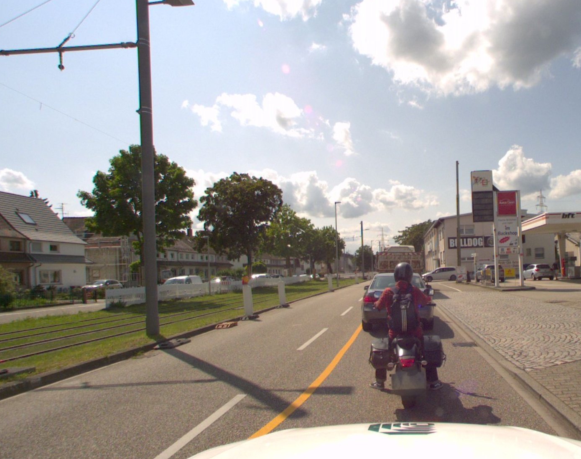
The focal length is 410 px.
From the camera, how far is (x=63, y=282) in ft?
155

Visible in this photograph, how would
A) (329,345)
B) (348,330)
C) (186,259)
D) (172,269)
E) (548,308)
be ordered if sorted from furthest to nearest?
(186,259) → (172,269) → (548,308) → (348,330) → (329,345)

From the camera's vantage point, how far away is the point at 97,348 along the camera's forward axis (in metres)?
10.0

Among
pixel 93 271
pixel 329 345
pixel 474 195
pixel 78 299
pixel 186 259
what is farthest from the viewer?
pixel 186 259

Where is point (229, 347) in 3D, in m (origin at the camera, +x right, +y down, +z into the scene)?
(-1.21, 2.53, 9.19)

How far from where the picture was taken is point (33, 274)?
1731 inches

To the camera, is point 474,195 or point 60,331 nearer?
point 60,331

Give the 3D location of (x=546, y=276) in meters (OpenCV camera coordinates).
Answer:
(21.78, 3.80, 30.43)

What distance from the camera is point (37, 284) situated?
4427 centimetres

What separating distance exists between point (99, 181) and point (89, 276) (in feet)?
104

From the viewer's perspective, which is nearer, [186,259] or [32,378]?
[32,378]

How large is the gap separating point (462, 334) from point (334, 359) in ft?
11.8

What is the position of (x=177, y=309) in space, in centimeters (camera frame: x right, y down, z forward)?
(-529, 400, 2201)

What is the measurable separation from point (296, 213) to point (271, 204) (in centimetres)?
2068

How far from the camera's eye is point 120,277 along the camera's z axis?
5494 centimetres

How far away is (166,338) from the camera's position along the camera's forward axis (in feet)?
35.3

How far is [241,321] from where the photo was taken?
14841 millimetres

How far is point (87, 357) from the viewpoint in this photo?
892cm

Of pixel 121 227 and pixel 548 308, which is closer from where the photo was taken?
pixel 548 308

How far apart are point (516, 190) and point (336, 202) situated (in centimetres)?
2141

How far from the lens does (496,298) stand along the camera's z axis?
16.0 m

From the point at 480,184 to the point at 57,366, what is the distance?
22660 millimetres

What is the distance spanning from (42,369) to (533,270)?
113ft
